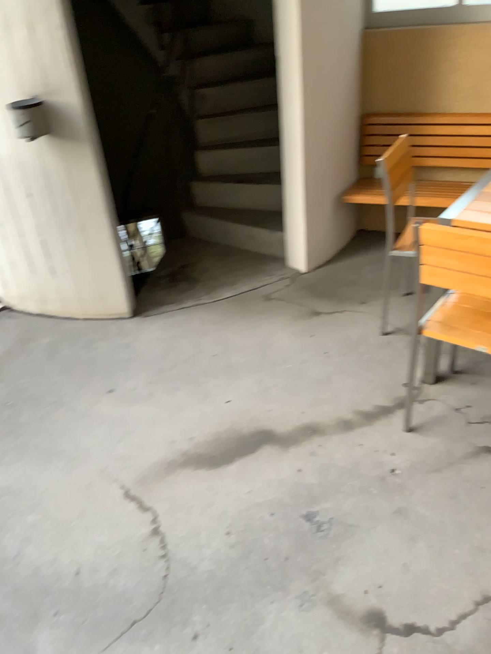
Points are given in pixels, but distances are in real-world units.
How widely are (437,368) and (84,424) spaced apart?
1.54 meters

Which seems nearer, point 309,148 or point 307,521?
point 307,521

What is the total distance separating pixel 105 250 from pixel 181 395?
93 centimetres

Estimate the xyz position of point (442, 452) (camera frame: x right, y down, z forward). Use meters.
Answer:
(0.72, 0.48, 1.97)

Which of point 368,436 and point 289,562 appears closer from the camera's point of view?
point 289,562

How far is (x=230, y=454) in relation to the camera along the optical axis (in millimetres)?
2068

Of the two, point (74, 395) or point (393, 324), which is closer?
point (74, 395)

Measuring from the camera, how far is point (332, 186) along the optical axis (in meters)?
3.39

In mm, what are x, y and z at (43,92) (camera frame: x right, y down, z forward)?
(-903, -1026, 2453)

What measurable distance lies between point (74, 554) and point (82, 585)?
0.39 feet

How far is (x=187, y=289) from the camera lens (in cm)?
332

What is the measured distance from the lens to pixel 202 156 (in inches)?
157

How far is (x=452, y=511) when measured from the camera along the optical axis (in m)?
1.75

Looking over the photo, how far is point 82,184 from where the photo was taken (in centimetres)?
265

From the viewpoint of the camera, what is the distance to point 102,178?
8.86ft

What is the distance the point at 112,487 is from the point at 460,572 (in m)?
1.17

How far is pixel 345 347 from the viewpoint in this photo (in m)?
2.63

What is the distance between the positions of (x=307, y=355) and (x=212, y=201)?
5.95 ft

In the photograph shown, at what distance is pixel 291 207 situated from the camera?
3188 millimetres

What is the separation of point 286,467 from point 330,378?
574 mm

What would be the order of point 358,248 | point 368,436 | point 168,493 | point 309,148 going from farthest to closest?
point 358,248 > point 309,148 > point 368,436 > point 168,493

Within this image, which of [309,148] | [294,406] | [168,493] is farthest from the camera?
[309,148]

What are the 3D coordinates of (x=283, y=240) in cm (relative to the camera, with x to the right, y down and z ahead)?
(24, -49, 334)
